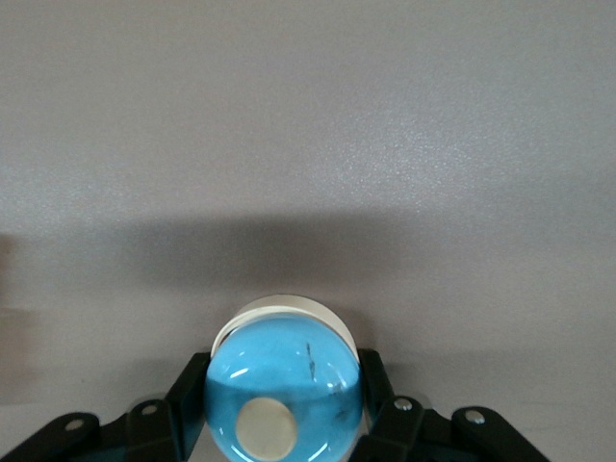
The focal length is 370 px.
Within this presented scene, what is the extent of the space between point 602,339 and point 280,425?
128mm

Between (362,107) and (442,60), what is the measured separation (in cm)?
3.5

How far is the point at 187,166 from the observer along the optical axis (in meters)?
0.153

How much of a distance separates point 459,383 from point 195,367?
10.5cm

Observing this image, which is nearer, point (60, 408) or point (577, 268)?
point (577, 268)

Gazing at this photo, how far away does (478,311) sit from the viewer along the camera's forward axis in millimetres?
147

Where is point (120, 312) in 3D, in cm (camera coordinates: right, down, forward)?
(-8.2, 3.4, 16.0)

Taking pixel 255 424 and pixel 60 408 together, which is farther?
pixel 60 408

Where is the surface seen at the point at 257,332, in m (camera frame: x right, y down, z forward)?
(-0.018, 0.034, 0.128)

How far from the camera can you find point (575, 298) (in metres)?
0.144

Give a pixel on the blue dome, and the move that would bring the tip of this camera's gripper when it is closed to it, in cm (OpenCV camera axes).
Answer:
(284, 396), offset (0.3, -0.8, -4.6)

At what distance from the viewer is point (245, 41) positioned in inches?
5.78

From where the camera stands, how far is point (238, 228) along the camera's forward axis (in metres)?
0.153

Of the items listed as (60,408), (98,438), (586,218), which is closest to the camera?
(98,438)

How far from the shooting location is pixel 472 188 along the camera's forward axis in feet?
0.472

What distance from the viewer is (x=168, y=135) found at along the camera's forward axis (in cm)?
15.2

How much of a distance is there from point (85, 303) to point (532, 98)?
201 mm

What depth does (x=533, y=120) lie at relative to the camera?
0.460 ft
